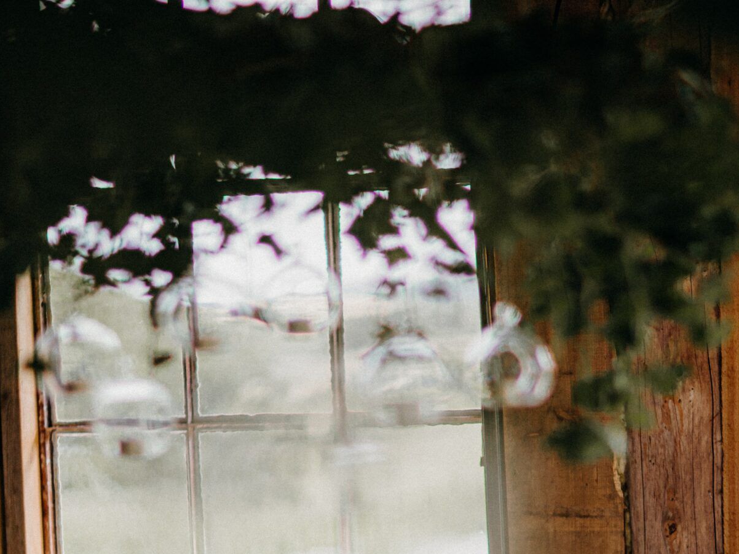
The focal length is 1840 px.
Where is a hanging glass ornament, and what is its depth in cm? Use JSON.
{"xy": [510, 363], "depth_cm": 226.6}
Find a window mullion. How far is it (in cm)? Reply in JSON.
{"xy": [193, 478], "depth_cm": 319.7}
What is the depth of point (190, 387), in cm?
319.0
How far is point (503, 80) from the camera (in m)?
1.334
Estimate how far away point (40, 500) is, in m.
3.207
